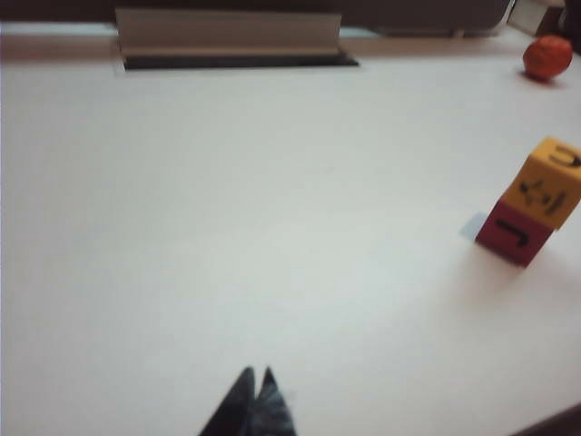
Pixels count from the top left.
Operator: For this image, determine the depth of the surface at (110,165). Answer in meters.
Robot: roughly 0.405m
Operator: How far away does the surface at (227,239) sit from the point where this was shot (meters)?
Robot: roughly 0.349m
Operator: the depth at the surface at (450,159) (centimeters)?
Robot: roughly 50.6cm
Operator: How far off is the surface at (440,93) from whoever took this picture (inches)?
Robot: roughly 26.0in
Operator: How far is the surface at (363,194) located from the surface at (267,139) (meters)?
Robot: roughly 0.137m
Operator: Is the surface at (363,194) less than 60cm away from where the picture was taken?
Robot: yes
